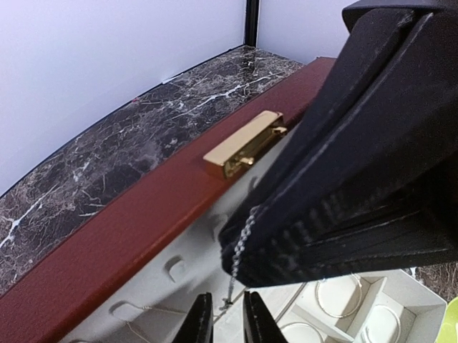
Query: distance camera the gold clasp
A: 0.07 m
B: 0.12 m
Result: A
